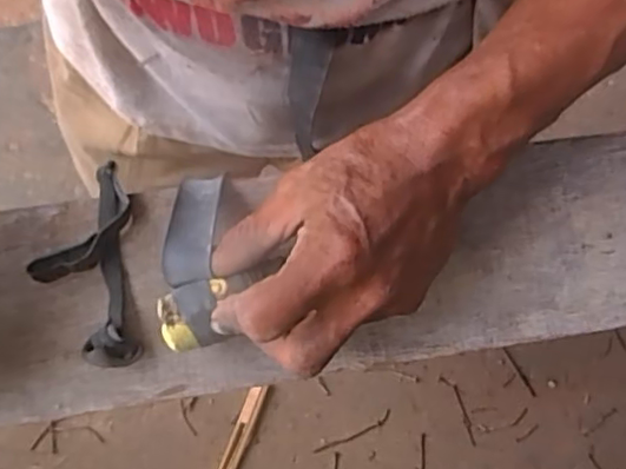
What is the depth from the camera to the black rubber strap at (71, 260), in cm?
36.5
